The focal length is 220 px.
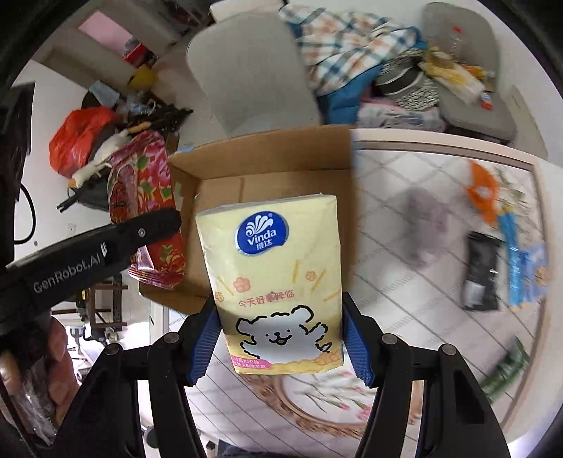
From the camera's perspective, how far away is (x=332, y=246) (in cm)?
8.9

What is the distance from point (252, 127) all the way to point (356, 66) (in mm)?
462

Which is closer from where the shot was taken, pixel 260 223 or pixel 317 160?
pixel 260 223

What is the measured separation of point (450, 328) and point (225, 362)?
38.5cm

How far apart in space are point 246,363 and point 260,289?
4.8cm

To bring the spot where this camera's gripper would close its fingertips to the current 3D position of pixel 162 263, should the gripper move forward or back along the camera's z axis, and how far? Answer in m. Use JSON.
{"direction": "forward", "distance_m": 0.020}

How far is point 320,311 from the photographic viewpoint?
3.71 inches

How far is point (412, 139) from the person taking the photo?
28.6 centimetres

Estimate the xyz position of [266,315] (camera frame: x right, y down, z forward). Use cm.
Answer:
(-0.6, 3.5, 9.5)

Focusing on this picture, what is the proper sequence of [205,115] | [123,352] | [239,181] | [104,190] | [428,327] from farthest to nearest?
1. [205,115]
2. [104,190]
3. [239,181]
4. [428,327]
5. [123,352]

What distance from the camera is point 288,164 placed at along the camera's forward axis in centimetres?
32.6

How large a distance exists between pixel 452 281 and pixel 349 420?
0.274m

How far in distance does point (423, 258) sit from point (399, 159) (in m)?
0.160

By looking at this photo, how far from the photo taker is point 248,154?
31.2cm

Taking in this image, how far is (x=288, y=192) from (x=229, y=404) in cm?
41.4

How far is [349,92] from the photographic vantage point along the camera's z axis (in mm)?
607

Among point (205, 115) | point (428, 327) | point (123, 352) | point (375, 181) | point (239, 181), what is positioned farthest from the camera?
point (205, 115)

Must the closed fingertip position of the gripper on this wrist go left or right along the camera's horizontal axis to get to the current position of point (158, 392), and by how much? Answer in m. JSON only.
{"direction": "left", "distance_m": 0.037}

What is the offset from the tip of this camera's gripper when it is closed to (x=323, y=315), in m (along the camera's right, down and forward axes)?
(0.019, -0.001, -0.034)

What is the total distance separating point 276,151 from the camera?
0.297m

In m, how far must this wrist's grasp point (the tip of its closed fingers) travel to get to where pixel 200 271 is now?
0.294

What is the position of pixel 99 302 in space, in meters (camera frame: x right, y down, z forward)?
(-1.898, 0.670, 1.631)

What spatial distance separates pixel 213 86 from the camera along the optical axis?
0.605 metres

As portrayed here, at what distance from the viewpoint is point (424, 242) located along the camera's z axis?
0.248 m

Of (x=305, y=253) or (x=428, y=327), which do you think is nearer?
(x=305, y=253)

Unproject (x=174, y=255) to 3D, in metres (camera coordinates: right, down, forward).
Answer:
(-0.082, 0.013, 0.154)

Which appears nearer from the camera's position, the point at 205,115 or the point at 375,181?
the point at 375,181
